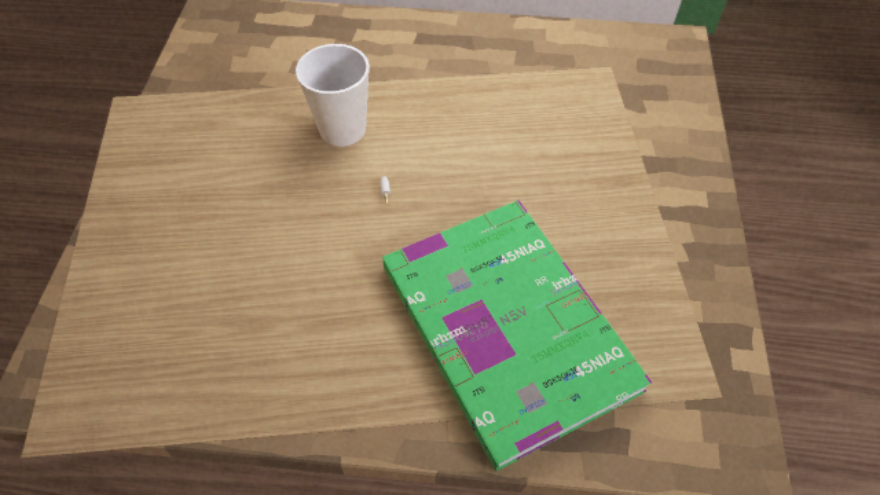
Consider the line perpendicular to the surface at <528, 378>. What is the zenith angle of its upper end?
~0 degrees
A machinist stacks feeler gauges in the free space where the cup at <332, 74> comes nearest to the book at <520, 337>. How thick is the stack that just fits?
~169 millimeters
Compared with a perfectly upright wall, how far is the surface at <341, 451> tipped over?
~90 degrees
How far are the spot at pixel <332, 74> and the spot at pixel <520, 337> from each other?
~376 millimeters
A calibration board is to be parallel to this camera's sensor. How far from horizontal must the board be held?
~34 degrees
